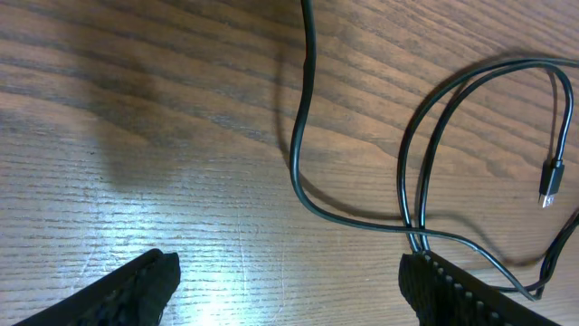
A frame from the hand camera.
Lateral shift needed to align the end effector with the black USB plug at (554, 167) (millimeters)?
Close to 233 millimeters right.
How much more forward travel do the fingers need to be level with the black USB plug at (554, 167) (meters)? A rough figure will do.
That'd be 0.16 meters.
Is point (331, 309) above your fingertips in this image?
No.
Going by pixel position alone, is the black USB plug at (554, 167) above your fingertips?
Yes.
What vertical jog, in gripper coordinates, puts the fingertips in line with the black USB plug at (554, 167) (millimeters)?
Move 45 millimeters down.
